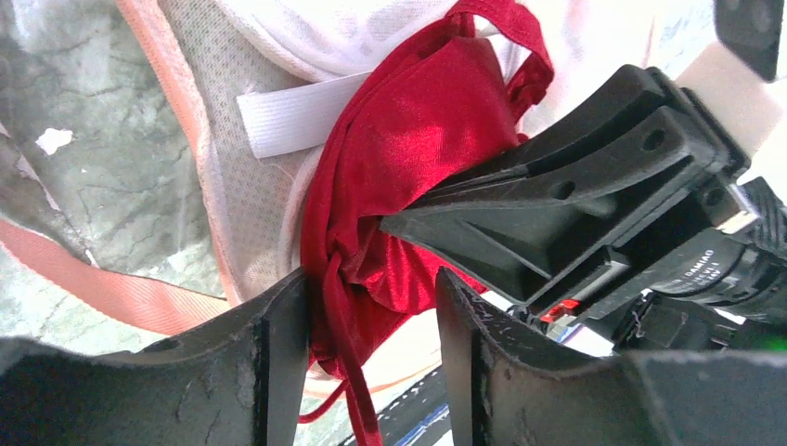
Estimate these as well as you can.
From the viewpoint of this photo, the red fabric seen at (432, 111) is 6 in away.
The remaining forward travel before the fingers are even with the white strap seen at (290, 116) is 2 in.
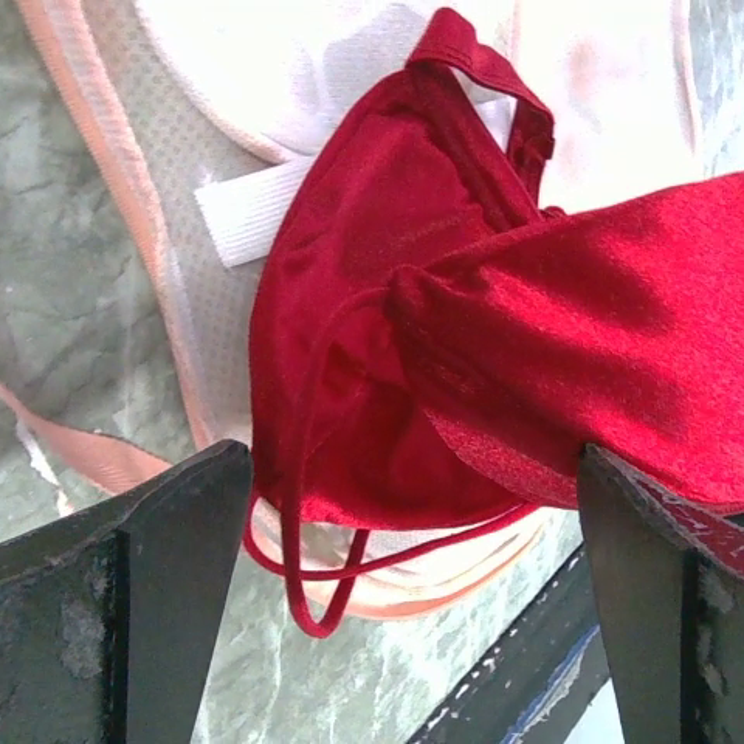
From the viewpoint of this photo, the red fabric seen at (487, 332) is 6 in away.
